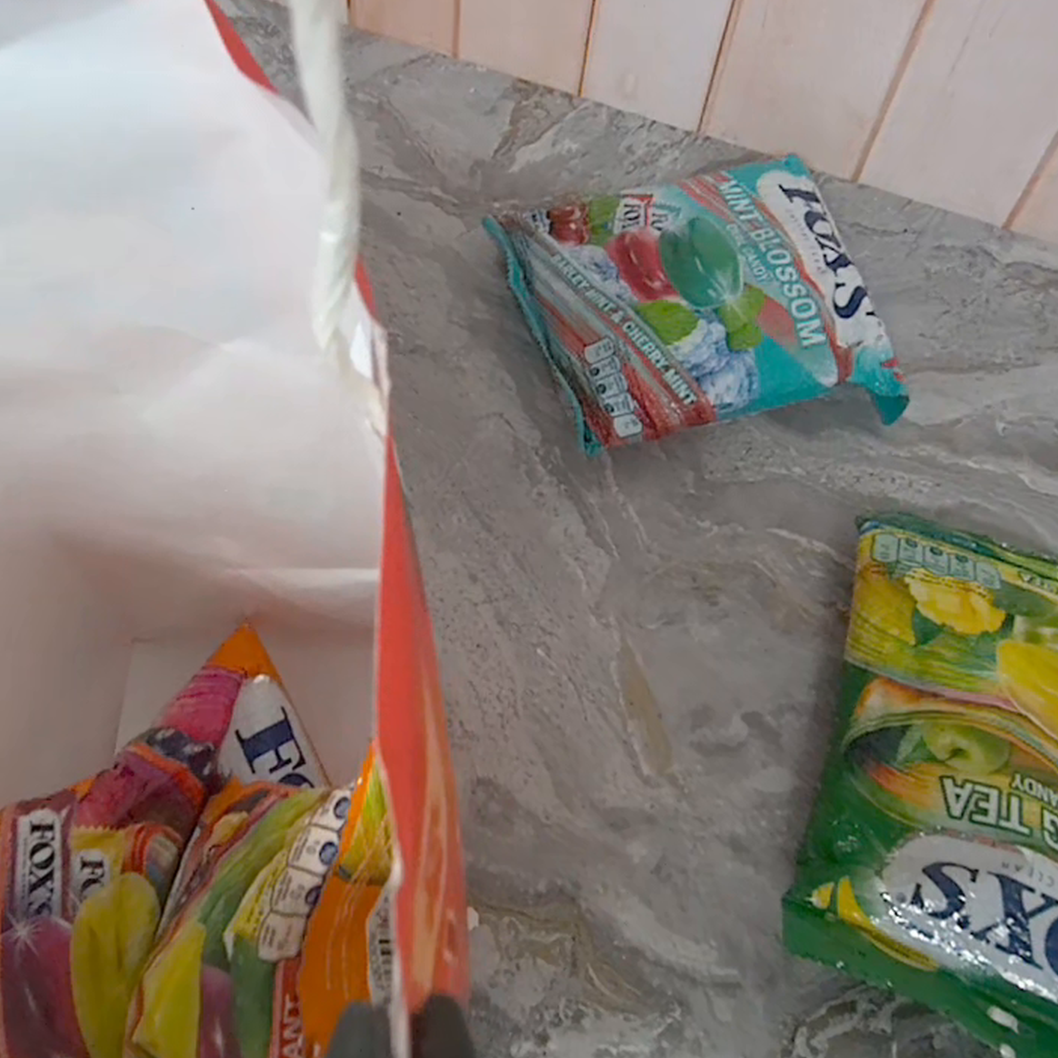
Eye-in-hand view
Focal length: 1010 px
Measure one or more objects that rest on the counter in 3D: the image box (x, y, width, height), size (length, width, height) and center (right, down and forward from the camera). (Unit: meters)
teal candy bag: [485, 157, 422, 294], [0.141, 0.110, 0.039], [0.067, -0.088, 0.438] m

